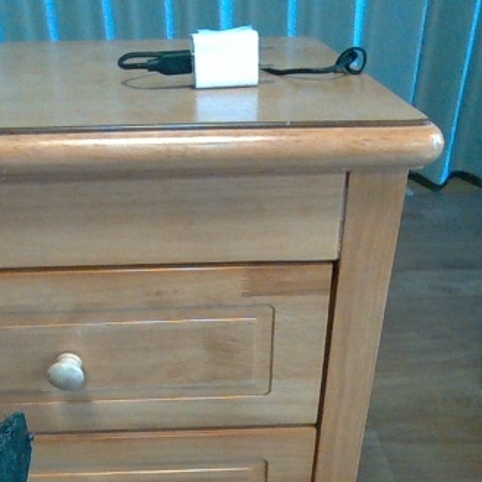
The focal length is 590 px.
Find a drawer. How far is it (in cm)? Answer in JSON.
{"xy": [213, 346], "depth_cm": 42.1}
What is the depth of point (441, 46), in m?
1.435
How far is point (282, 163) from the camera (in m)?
0.344
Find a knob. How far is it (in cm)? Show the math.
Position in the image: (66, 375)
Endpoints: (47, 372), (84, 372)
Apparent size = 84 − 47 = 37 px
Actual size ≈ 2.5 cm
Depth = focal length × actual size ÷ apparent size = 590 × 2.5 ÷ 37 = 39.9 cm
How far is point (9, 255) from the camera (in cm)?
37.7
